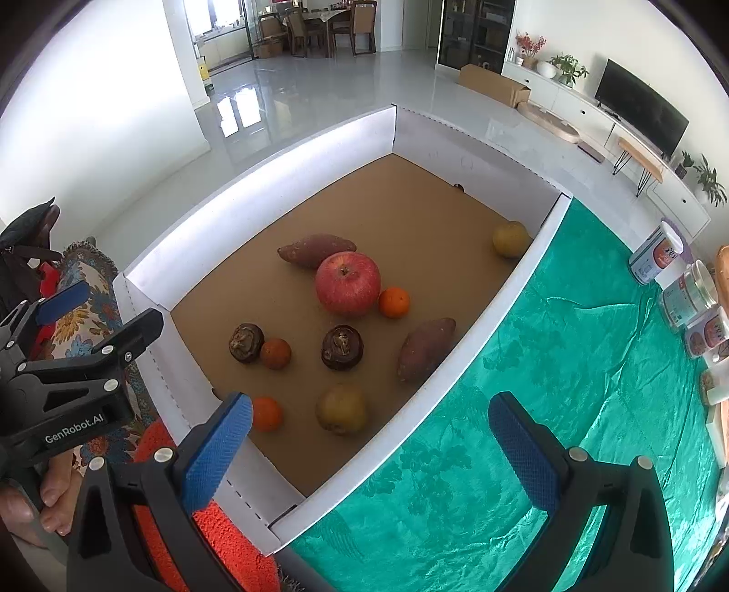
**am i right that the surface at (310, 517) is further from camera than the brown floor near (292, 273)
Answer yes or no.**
No.

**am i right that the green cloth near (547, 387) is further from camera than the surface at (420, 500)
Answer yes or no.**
Yes.

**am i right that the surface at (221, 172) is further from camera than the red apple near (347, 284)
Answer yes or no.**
Yes.

